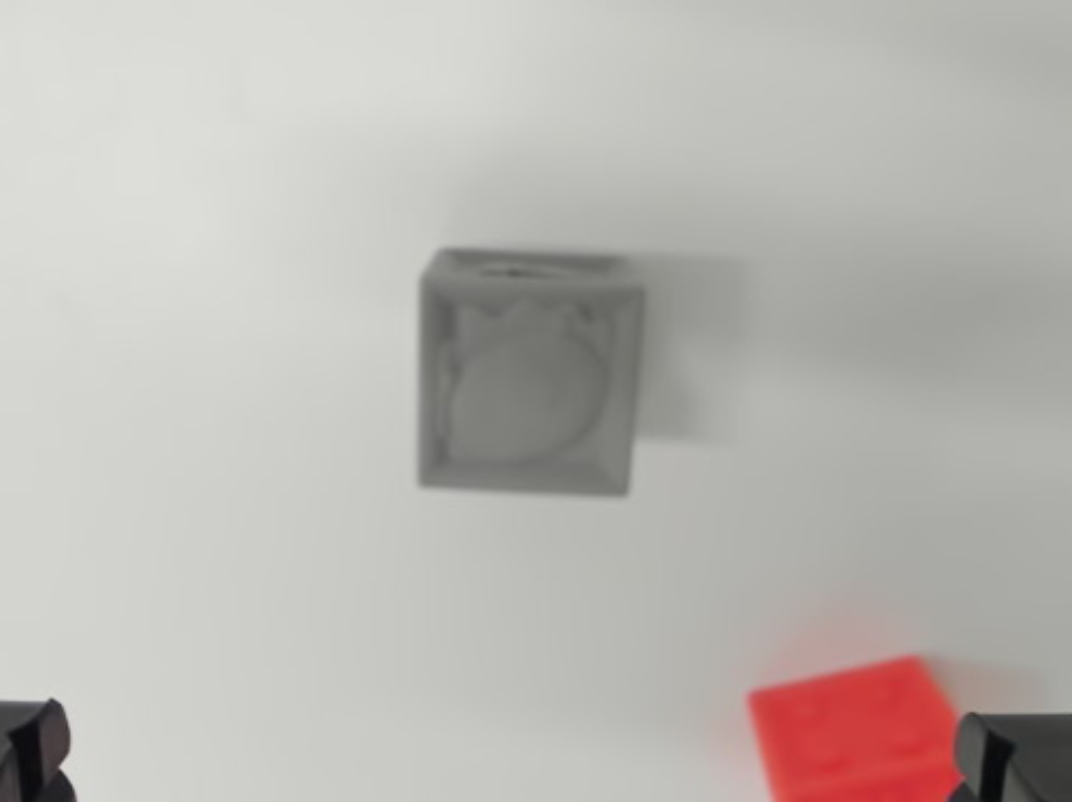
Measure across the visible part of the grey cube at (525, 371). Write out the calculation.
True size ≈ 5.2 cm
Edge pixels: (422, 366), (636, 377)
Size in pixels = sqrt((636 - 422)^2 + (377 - 366)^2) = 214 px
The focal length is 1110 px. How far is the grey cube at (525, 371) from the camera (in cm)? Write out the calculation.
Distance from the camera = focal length * true size / size in pixels = 1110 * 5.2 / 214 = 27.0 cm
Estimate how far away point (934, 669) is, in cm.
34.7
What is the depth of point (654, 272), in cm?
31.3
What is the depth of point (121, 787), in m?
0.363
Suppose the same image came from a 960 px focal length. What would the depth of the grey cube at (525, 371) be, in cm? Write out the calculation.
Distance from the camera = focal length * true size / size in pixels = 960 * 5.2 / 214 = 23.3 cm
